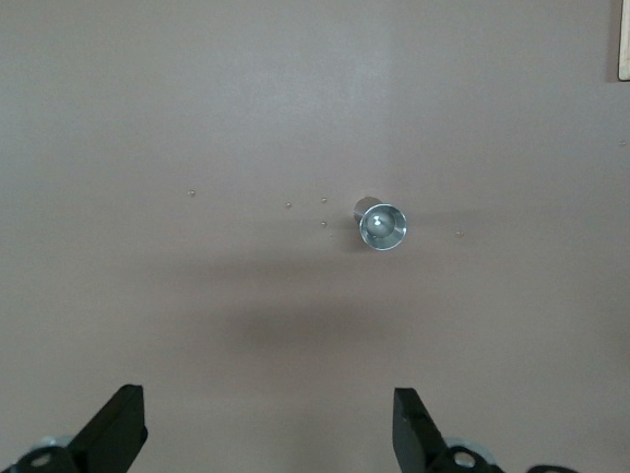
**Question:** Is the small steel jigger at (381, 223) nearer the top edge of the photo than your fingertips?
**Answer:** yes

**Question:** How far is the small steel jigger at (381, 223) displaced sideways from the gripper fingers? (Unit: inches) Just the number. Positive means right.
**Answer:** 4

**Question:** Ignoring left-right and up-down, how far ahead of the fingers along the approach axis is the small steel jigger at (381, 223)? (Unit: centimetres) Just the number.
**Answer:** 32

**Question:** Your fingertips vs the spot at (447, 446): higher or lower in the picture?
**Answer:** higher

